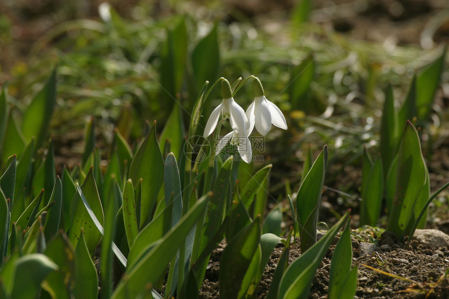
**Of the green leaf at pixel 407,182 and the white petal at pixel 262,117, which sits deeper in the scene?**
The green leaf

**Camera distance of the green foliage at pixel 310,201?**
Approximately 45.9 centimeters

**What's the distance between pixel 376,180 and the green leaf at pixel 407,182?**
Approximately 3.4 centimeters

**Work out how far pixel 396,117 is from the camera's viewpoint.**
Approximately 57.8 centimeters

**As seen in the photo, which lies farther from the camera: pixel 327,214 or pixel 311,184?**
Pixel 327,214

